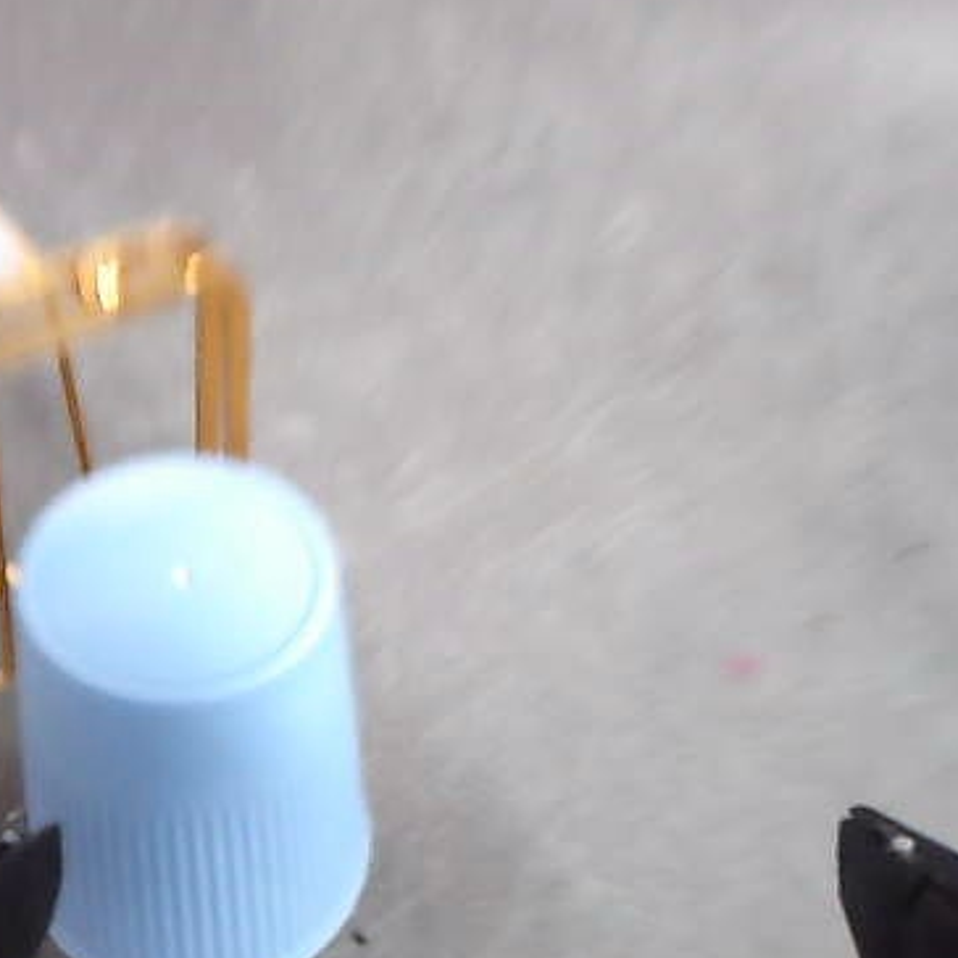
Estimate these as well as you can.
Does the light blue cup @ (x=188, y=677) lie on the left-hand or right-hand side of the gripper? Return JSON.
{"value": "left"}
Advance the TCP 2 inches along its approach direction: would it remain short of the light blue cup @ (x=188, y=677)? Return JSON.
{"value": true}
